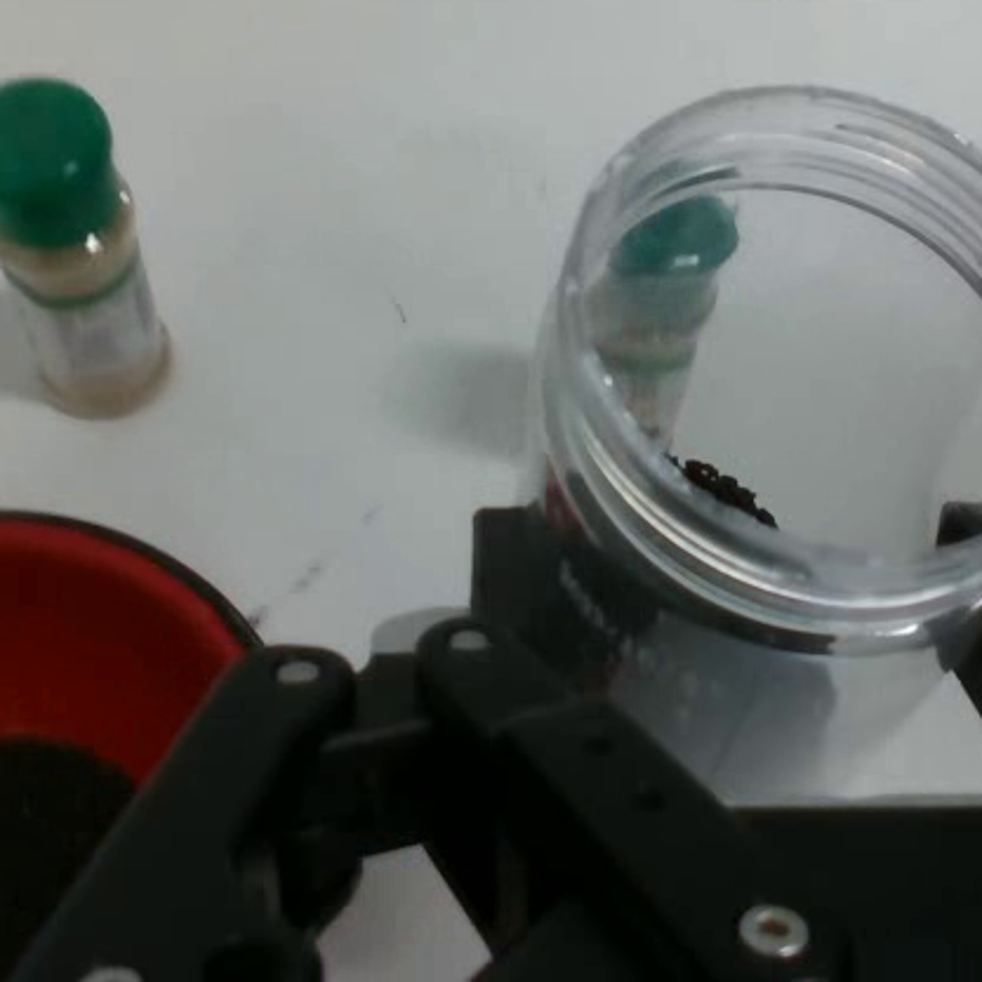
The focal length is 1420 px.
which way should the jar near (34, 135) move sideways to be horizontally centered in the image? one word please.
right

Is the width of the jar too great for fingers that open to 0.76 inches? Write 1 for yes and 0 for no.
1

